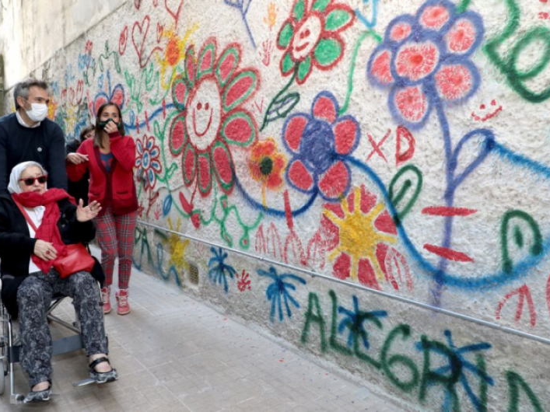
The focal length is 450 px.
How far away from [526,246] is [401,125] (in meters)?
0.94

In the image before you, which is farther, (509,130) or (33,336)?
(33,336)

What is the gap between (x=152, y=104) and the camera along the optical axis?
5.26 m

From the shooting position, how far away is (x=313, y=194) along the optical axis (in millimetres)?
3175

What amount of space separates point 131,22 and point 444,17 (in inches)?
175

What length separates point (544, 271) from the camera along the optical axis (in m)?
2.03

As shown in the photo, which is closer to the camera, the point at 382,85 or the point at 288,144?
the point at 382,85

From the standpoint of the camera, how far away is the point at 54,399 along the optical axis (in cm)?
274

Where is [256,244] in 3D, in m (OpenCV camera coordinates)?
(-0.16, 0.32, 3.76)

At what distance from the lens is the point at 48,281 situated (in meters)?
2.90

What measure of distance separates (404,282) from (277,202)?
1243mm

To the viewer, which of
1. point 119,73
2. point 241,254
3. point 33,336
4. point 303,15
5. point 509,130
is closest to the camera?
point 509,130

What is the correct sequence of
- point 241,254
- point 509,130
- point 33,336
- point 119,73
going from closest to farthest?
point 509,130 → point 33,336 → point 241,254 → point 119,73

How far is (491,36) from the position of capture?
217 centimetres

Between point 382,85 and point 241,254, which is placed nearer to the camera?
point 382,85

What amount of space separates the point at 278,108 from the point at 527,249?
2009 millimetres

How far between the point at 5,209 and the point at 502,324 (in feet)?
9.81

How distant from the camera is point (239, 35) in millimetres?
3824

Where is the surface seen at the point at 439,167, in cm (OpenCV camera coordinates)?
(89, -21, 242)

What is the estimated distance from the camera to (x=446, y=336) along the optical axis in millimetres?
2417

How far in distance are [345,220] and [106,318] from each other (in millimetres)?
2434

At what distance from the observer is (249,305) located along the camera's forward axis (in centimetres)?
385

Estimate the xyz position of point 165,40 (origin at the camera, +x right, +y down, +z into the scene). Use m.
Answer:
(-1.20, -1.81, 4.95)
